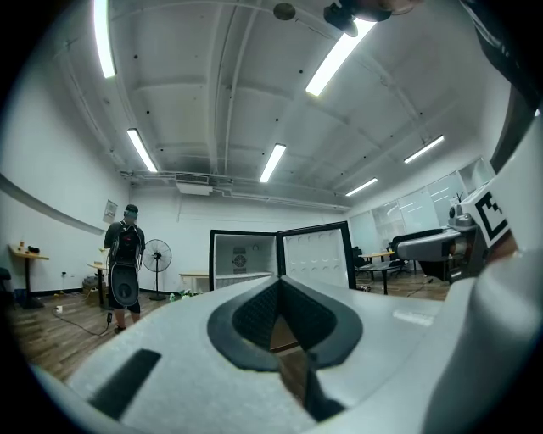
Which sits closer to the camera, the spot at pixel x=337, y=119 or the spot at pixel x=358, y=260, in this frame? The spot at pixel x=337, y=119.
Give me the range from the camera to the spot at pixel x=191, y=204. About 3.40 metres.
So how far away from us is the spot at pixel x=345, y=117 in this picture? About 2.23 metres.
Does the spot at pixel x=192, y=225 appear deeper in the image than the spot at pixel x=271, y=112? Yes.
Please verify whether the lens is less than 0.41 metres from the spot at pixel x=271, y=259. No.
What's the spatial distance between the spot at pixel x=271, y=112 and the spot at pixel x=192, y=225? About 3.43 metres.
